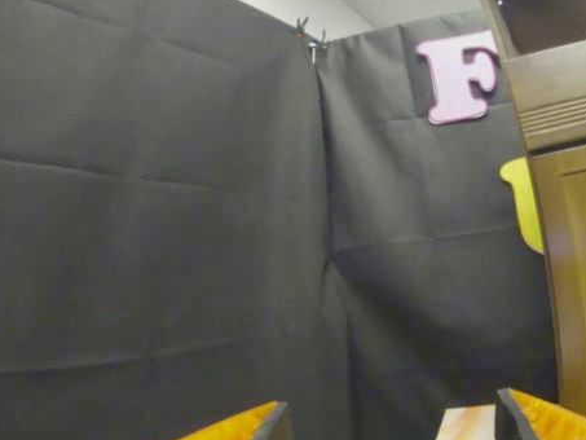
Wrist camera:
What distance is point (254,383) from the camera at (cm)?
86.3 cm

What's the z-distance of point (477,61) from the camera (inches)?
45.0 in

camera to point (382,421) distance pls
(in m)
1.086 m

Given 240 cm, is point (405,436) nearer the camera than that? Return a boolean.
true

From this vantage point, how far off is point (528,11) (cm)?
81.6 cm

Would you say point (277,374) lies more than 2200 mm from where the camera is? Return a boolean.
false

